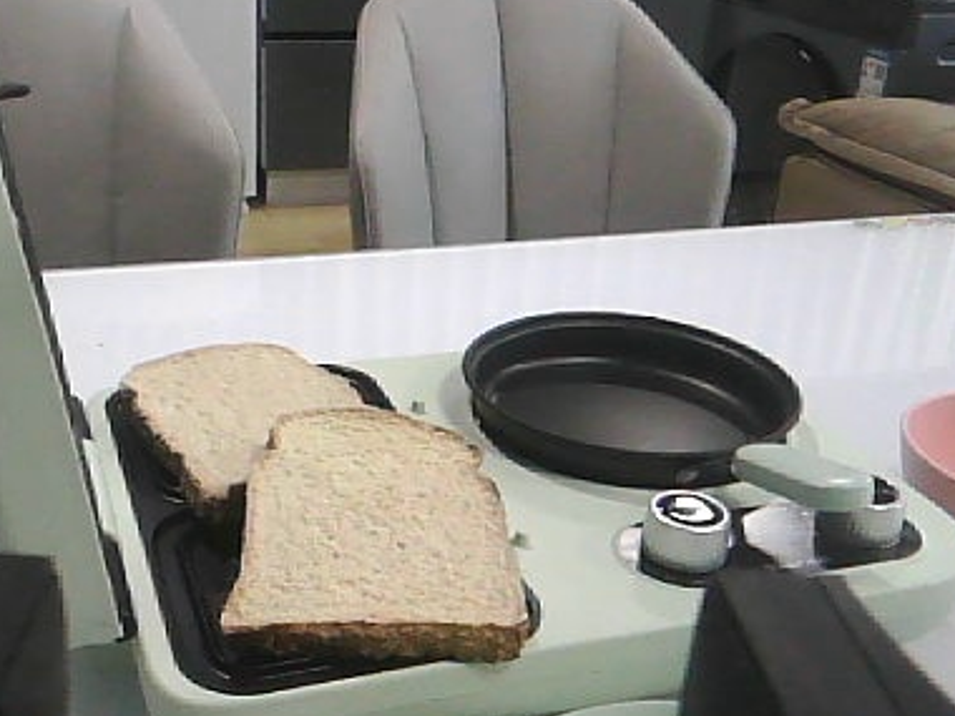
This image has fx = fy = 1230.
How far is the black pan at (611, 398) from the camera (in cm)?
58.7
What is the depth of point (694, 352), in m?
0.67
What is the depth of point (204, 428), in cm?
54.7
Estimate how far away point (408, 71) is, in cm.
139.0
